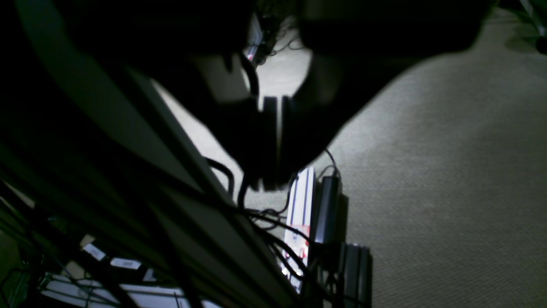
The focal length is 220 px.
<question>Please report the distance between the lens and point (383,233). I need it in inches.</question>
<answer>21 in</answer>
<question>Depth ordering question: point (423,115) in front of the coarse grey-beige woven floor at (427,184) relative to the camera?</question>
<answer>No</answer>
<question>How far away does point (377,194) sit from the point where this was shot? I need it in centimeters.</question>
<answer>60 cm</answer>
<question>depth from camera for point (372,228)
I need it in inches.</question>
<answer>22 in</answer>
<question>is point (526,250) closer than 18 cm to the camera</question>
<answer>No</answer>
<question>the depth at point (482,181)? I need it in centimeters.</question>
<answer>57 cm</answer>
